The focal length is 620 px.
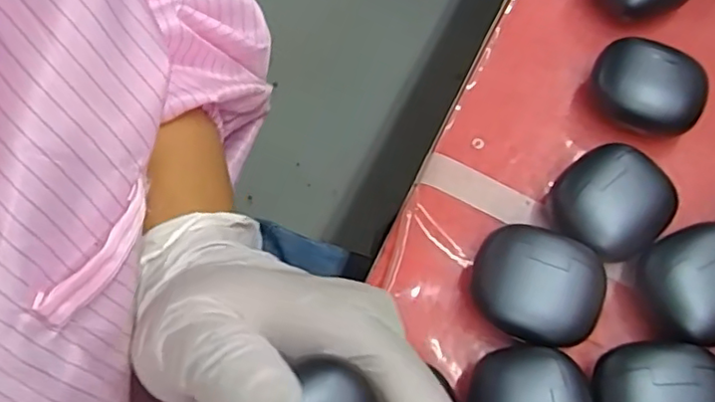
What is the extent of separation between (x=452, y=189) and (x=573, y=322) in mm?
90

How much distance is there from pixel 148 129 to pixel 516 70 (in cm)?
24.7

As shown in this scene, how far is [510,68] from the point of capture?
358 mm

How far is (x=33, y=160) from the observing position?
0.496ft

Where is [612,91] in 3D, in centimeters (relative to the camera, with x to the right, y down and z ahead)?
(13.2, -5.7, 32.1)

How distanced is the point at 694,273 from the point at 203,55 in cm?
23.4

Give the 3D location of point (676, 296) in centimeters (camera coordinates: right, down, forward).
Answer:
(13.9, 4.1, 27.1)

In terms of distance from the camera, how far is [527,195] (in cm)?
31.6

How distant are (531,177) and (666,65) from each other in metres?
0.090

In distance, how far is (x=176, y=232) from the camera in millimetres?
221

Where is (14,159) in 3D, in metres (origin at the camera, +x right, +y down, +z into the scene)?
(-0.083, -0.010, 0.150)

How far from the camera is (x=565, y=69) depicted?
1.156 feet

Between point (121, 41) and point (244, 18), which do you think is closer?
point (121, 41)

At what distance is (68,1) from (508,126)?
0.240m

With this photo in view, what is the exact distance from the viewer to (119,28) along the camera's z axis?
0.521 ft

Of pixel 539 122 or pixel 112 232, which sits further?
pixel 539 122

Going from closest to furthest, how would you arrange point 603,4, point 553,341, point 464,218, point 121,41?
point 121,41 < point 553,341 < point 464,218 < point 603,4

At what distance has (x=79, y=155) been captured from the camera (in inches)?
6.19

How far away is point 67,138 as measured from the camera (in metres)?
0.155

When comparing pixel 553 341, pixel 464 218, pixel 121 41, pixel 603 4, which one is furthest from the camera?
pixel 603 4

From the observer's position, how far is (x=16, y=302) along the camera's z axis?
0.154 metres

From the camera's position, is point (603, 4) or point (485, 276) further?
point (603, 4)

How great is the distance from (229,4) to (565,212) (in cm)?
18.5
